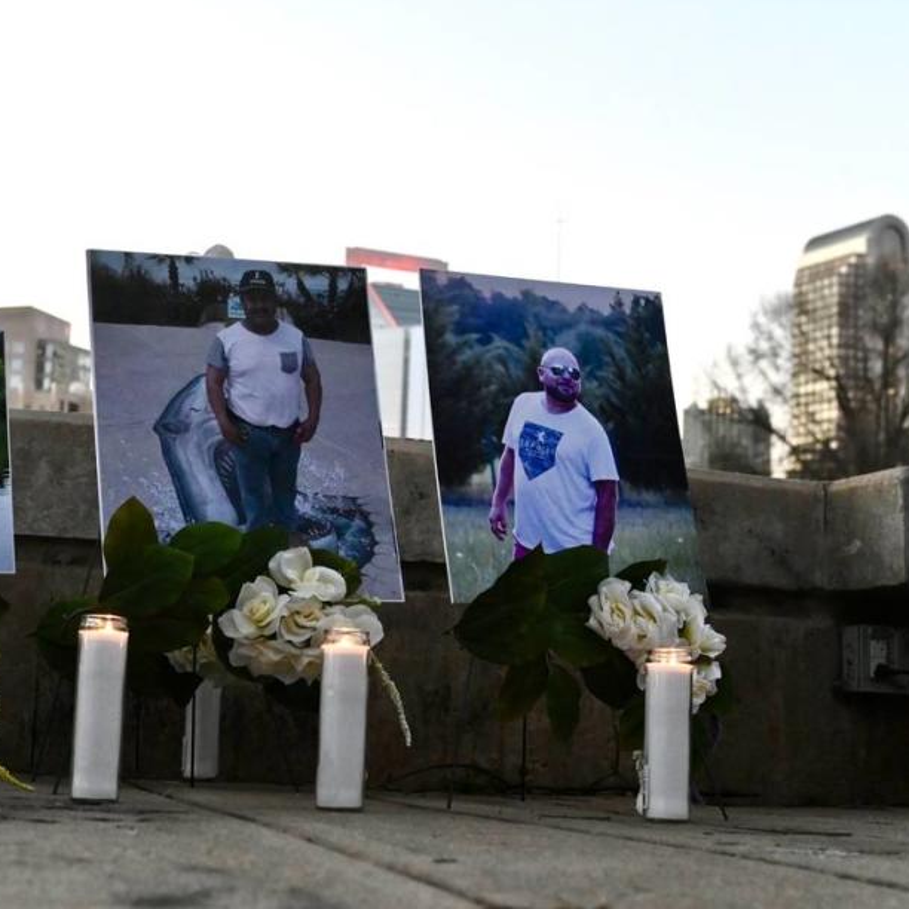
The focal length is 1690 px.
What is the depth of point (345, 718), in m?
3.48
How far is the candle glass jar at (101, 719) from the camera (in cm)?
328.3
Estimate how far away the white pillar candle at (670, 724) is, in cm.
375.0
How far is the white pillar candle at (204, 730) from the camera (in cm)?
460.2
